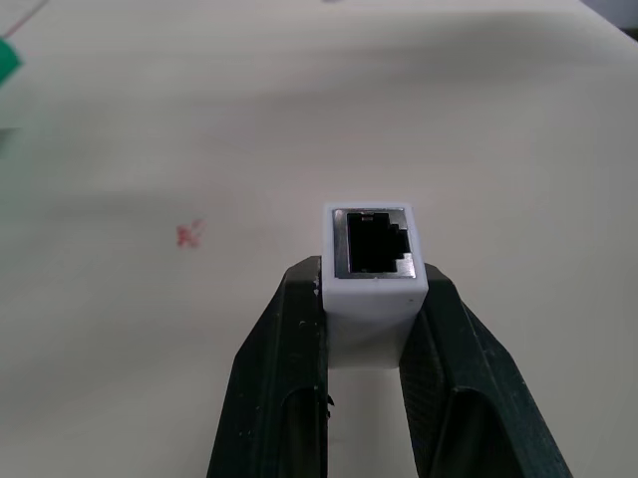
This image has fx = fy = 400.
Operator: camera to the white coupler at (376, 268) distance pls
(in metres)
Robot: Around 0.074 metres.
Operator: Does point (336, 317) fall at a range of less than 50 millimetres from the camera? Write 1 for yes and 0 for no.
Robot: 0
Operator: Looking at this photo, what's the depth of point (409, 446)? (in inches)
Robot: I'd estimate 2.9 inches.
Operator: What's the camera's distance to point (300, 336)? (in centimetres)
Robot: Roughly 6.4 centimetres from the viewpoint.
